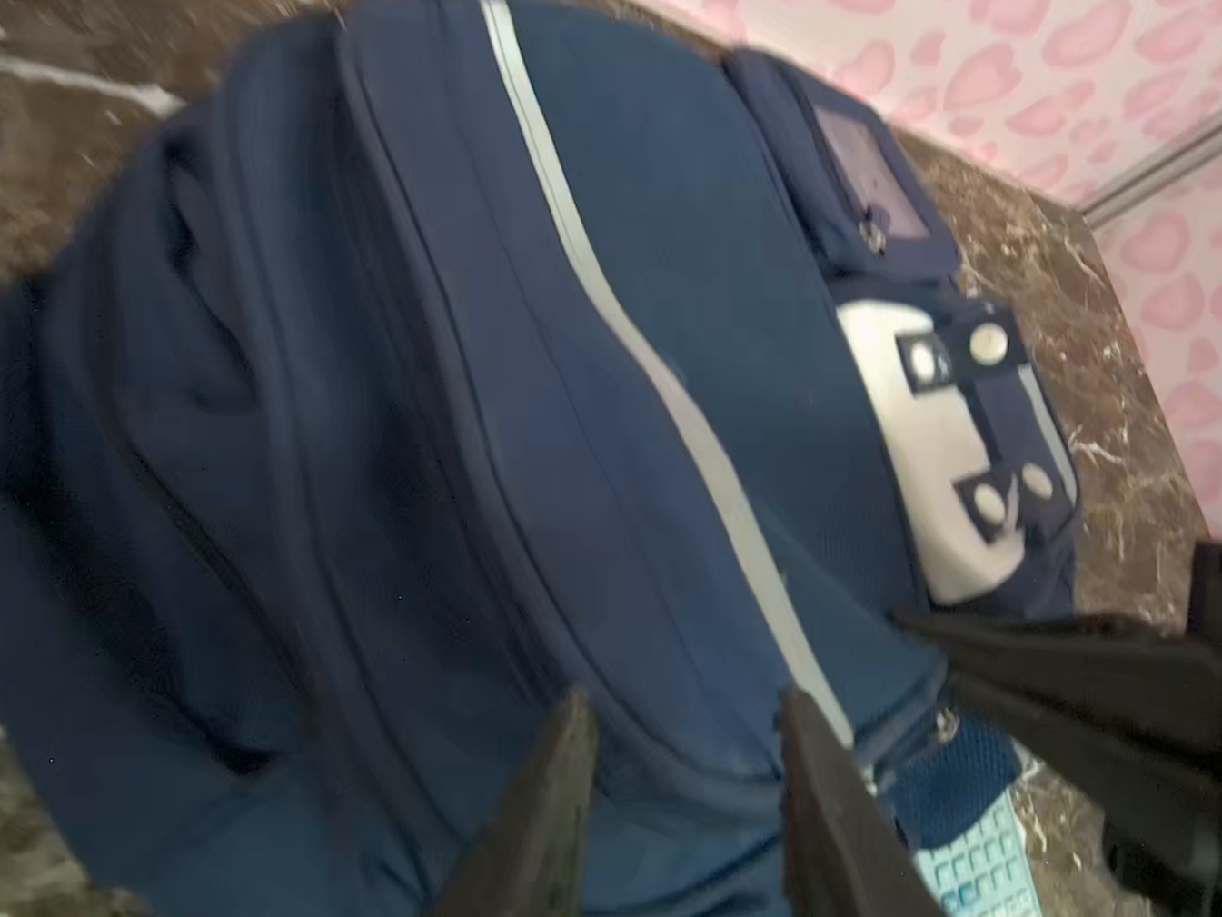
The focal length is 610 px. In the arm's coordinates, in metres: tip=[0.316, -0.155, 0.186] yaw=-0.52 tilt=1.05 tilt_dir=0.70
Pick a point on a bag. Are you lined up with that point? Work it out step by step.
Bag: pixel (464, 403)
Spot straight below the gripper: (438, 729)
Error right in the image ≈ -0.033 m (measured in the arm's xy plane; from this camera angle, the point appears right of the landing spot)
Error up in the image ≈ 0.058 m
Image right, in the arm's axes = (cos(yaw), sin(yaw)) = (cos(-0.52), sin(-0.52)) = (0.868, -0.497)
Image up, in the arm's axes = (-sin(yaw), cos(yaw)) = (0.497, 0.868)
Move = error right * image right + error up * image up = -0.033 * (0.868, -0.497) + 0.058 * (0.497, 0.868) = (0.000, 0.067) m
New position = tip + move = (0.316, -0.155) + (0.000, 0.067) = (0.316, -0.088) m
Length of the move = sqrt(0.000^2 + 0.067^2) = 0.067 m
Lined up (within 0.02 m)? 0.067 >= 0.02, so no
